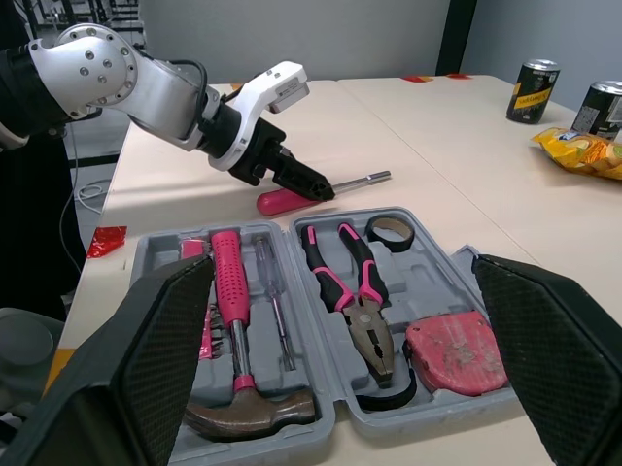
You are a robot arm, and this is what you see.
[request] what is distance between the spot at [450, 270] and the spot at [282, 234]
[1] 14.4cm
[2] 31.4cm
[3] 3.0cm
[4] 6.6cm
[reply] 1
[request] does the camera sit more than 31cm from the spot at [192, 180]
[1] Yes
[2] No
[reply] 1
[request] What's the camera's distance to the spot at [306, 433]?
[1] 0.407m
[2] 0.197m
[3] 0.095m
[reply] 2
